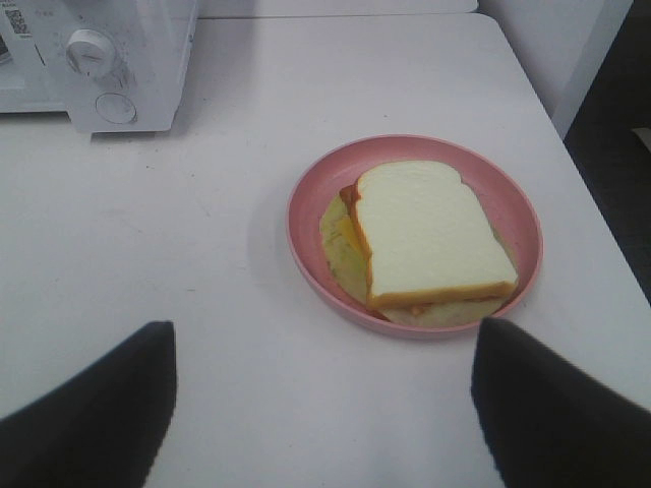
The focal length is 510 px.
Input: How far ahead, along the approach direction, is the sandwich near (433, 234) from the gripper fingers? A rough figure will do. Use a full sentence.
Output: Along the gripper's pointing direction, the sandwich near (433, 234) lies ahead of the fingertips by 25 cm.
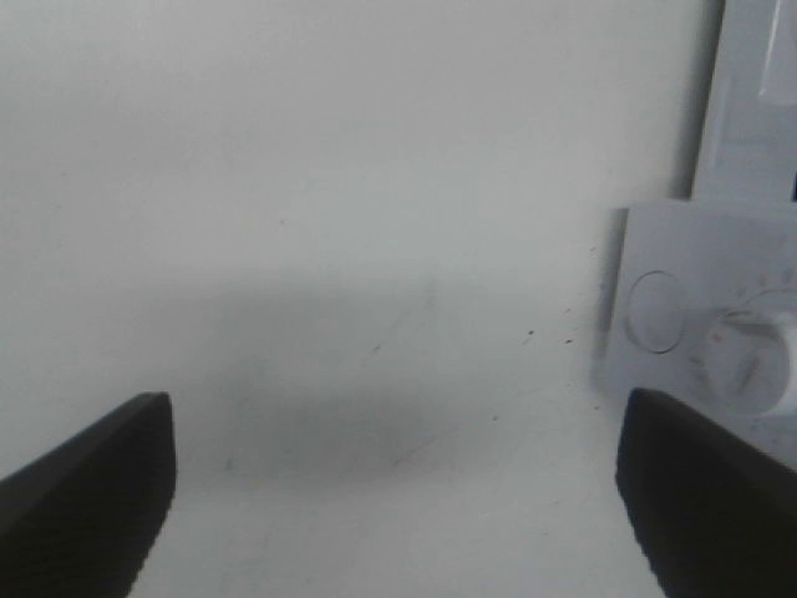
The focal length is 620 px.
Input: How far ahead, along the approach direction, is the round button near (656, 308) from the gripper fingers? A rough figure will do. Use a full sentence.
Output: Along the gripper's pointing direction, the round button near (656, 308) lies ahead of the fingertips by 16 cm.
